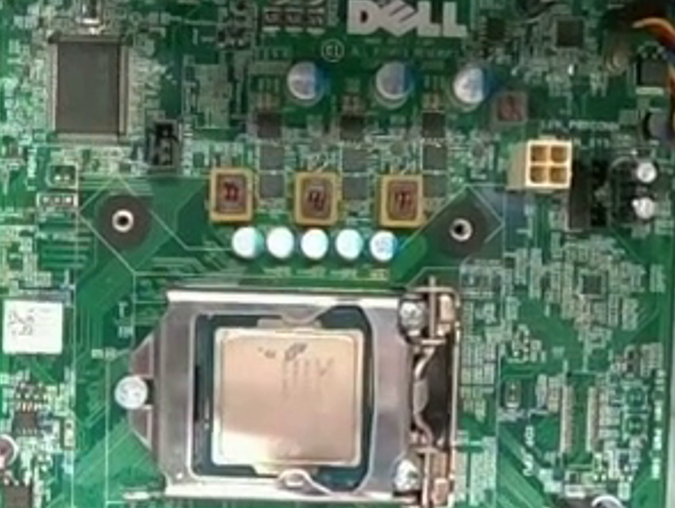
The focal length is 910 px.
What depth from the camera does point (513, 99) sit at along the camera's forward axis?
0.205 meters

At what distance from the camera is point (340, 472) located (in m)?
0.201

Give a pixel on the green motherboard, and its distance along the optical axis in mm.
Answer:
(95, 270), 200 mm

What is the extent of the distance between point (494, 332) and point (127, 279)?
8.4 centimetres

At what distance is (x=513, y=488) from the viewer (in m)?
0.210

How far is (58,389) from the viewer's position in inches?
7.86

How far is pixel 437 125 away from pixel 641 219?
48 millimetres

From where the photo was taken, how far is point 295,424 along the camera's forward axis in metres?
0.197

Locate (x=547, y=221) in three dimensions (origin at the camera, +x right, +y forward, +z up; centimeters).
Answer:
(4.7, 21.0, 0.7)

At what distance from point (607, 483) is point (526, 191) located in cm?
6.9

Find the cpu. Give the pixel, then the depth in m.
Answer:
(281, 396), 0.197 m

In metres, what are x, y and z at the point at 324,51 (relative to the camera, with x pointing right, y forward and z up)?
(-0.003, 0.205, 0.045)

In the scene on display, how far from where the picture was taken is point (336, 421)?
19.9 cm

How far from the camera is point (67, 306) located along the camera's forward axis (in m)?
0.200

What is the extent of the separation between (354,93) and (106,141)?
0.184 feet

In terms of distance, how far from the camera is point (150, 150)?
196 mm
